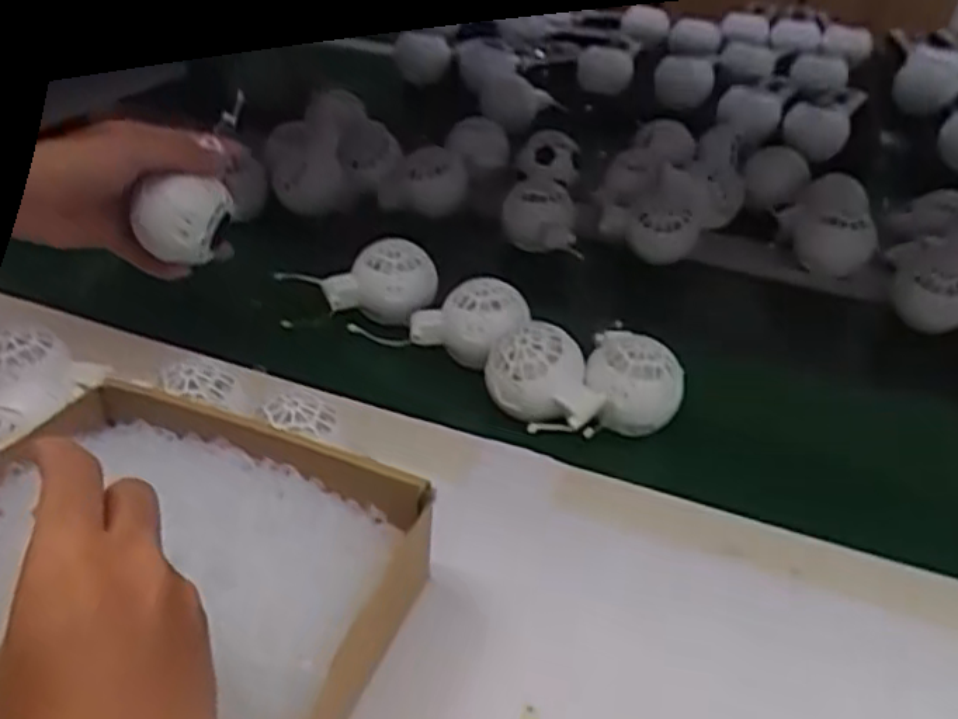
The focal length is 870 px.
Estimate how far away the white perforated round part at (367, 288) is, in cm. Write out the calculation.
Edges: (276, 279), (404, 239)
Physical size ≈ 9.9 cm
Size in pixels = sqrt((404 - 276)^2 + (279 - 239)^2) = 134 px
Depth = focal length * physical size / size in pixels = 870 * 9.9 / 134 = 64.3 cm
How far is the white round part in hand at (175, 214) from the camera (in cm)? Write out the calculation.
Edges: (128, 215), (232, 215)
Physical size ≈ 6.7 cm
Size in pixels = 232 - 128 = 104 px
Depth = focal length * physical size / size in pixels = 870 * 6.7 / 104 = 56.0 cm
